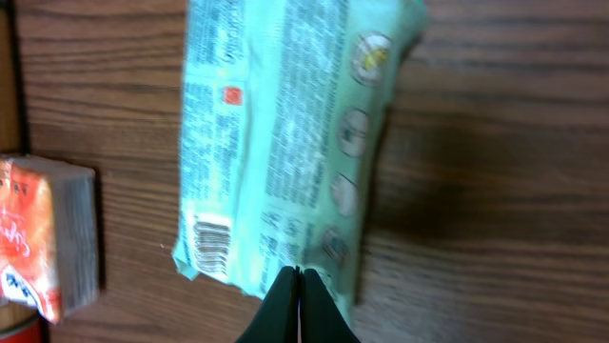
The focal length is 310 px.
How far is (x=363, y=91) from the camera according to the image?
0.279ft

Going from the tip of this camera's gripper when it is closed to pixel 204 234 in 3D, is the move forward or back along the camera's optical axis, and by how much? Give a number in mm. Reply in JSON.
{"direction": "forward", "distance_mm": 19}

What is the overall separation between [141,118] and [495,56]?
0.143 m

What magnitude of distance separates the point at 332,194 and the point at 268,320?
0.044 m

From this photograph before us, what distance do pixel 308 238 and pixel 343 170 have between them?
1.02 inches

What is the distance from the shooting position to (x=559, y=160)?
0.092 metres

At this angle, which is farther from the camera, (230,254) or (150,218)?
(150,218)

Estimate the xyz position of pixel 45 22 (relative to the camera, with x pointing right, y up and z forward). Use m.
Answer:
(-0.129, 0.074, 0.153)

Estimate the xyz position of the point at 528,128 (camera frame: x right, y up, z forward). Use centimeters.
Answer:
(6.9, 1.3, 9.3)

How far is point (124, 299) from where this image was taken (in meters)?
0.169

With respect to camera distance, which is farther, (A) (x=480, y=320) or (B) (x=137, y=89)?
(B) (x=137, y=89)

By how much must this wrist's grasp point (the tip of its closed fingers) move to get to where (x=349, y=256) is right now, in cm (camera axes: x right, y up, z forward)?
(1.6, 0.6, 0.9)

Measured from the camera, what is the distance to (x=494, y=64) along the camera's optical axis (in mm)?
93

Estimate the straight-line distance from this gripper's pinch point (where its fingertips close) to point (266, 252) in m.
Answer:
0.018

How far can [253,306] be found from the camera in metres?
0.139

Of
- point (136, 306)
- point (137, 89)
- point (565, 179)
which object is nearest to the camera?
point (565, 179)

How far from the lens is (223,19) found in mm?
92

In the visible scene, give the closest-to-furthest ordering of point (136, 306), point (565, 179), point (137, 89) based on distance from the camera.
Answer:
point (565, 179) → point (137, 89) → point (136, 306)

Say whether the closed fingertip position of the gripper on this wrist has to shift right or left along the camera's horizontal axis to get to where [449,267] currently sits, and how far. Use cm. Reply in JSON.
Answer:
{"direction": "right", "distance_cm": 5.2}

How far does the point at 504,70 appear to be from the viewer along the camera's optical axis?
9.3 centimetres

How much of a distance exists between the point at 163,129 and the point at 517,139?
0.451 ft

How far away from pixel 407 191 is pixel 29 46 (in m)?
0.200

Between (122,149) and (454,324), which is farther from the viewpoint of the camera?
(122,149)

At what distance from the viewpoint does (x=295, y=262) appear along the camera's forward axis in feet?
0.343

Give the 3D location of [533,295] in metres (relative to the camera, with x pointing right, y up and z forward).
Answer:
(0.076, -0.041, 0.100)

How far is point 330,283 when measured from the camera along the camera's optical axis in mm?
105
